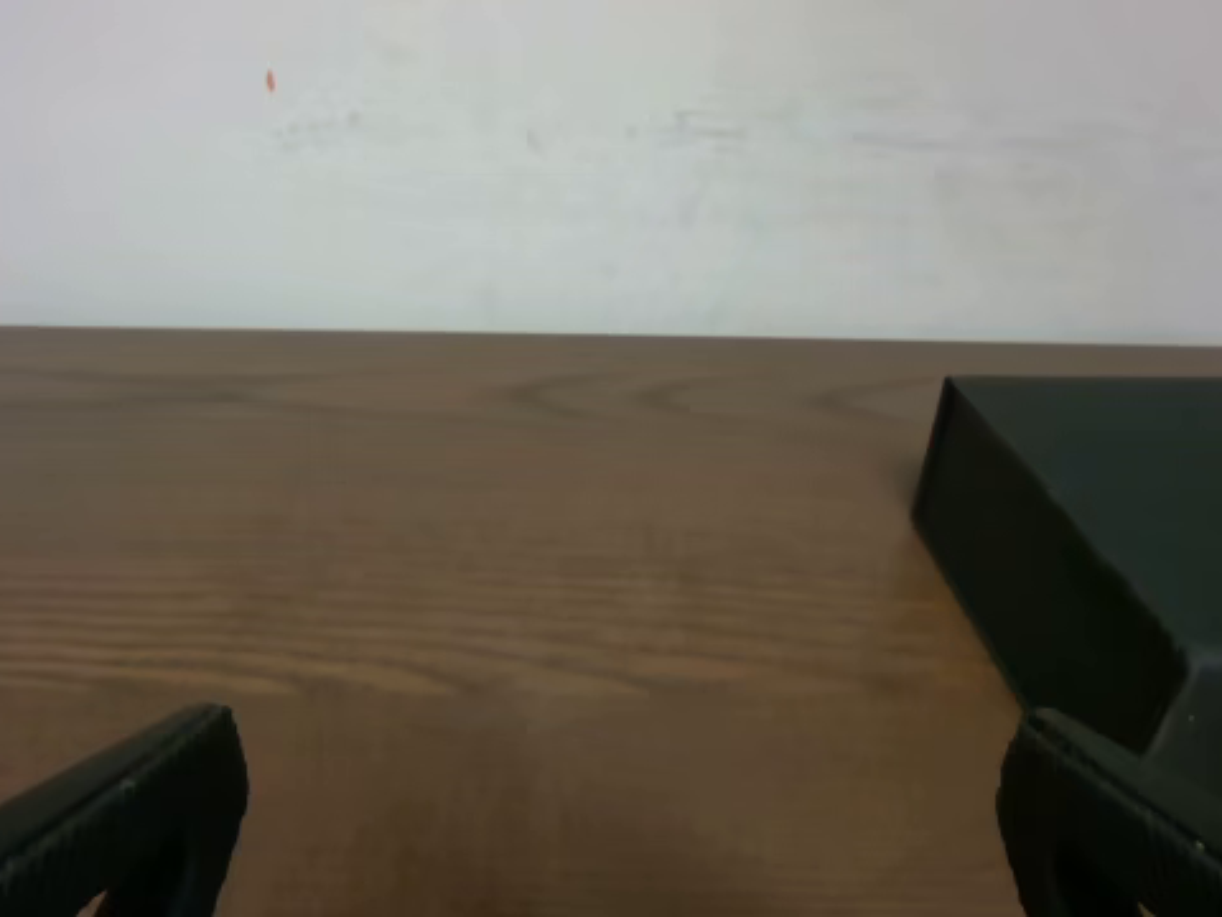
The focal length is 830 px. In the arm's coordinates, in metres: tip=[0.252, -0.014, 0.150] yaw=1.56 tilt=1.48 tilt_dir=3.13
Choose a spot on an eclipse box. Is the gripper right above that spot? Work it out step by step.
Eclipse box: pixel (1172, 520)
Going straight down, the gripper lands: below the picture
Gap right in the picture ≈ 0.199 m
Gap up in the picture ≈ 0.173 m
Picture right, in the arm's axes = (cos(yaw), sin(yaw)) = (cos(1.56), sin(1.56)) = (0.011, 1.000)
Picture up, in the arm's axes = (-sin(yaw), cos(yaw)) = (-1.000, 0.011)
Move = gap right * picture right + gap up * picture up = 0.199 * (0.011, 1.000) + 0.173 * (-1.000, 0.011) = (-0.171, 0.201) m
New position = tip + move = (0.252, -0.014) + (-0.171, 0.201) = (0.081, 0.187) m
Distance to move = sqrt((-0.171)^2 + 0.201^2) = 0.264 m
Lined up (within 0.02 m)? 0.264 >= 0.02, so no
